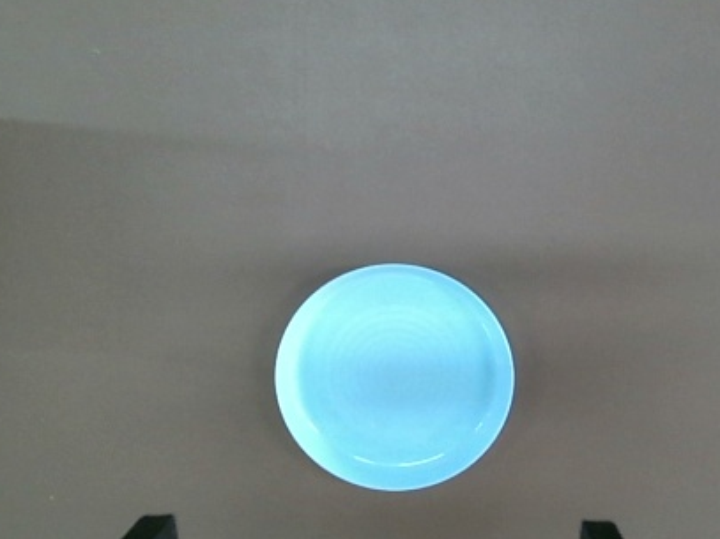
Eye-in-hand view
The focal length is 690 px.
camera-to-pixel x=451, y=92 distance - 50.8 centimetres
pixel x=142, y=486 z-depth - 58.6 centimetres
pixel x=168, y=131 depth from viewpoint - 53.3 centimetres
